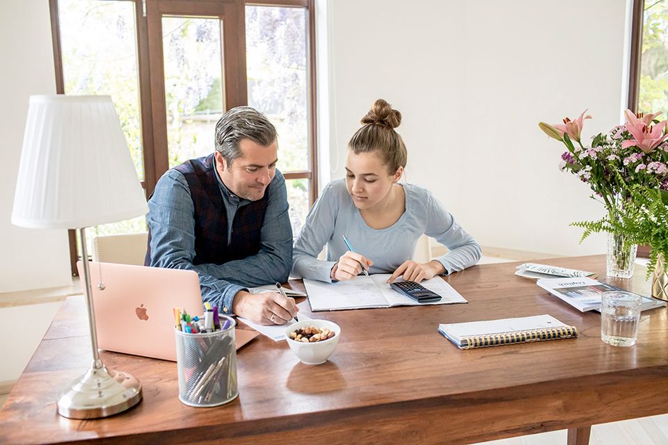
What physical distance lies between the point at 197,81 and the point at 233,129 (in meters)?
1.61

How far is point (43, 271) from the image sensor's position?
2.94 m

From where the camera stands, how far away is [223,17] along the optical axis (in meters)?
3.16

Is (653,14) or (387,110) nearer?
(387,110)

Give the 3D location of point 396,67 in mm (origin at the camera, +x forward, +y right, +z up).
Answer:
(3336, 355, 872)

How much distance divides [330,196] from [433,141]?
1583mm

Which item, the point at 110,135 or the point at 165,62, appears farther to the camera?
the point at 165,62

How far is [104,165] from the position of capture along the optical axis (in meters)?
1.03

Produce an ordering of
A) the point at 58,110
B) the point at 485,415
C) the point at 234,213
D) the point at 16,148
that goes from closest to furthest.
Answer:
the point at 58,110 < the point at 485,415 < the point at 234,213 < the point at 16,148

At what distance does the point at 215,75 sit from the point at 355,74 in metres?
0.76

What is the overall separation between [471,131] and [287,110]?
1100mm

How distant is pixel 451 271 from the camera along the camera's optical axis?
2.01 metres

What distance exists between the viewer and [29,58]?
9.10 feet

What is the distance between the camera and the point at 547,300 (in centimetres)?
172

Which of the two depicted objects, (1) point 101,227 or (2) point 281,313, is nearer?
(2) point 281,313

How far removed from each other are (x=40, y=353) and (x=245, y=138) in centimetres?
76

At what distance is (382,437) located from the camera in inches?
45.6

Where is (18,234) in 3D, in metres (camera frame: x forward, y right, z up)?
(2.86, -1.52, -0.06)

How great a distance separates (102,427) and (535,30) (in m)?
3.03

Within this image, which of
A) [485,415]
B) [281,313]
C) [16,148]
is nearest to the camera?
[485,415]

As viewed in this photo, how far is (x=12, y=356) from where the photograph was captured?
2.81m

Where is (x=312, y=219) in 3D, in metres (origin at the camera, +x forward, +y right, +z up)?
(2.07, -0.08, 0.01)

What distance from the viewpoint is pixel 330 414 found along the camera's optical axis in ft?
3.63
